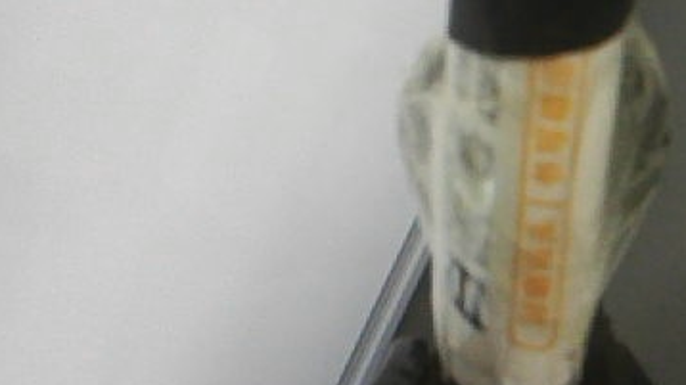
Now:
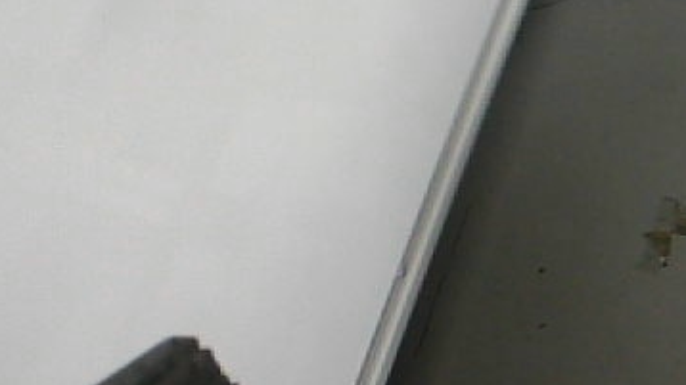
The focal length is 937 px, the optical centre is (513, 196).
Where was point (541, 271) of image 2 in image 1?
hidden
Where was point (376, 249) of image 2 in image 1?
hidden
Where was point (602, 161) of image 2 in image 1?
out of view
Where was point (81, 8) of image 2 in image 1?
out of view
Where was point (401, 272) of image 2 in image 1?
hidden
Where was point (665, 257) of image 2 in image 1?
out of view
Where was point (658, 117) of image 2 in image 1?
out of view
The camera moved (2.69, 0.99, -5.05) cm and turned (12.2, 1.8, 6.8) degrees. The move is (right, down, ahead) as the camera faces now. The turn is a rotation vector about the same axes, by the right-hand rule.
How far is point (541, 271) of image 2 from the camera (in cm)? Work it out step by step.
Match in image 1: hidden, so can't triangulate
Depth by eye ≈ 114.4 cm
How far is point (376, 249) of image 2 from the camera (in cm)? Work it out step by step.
Match in image 1: hidden, so can't triangulate
Depth by eye ≈ 46.1 cm
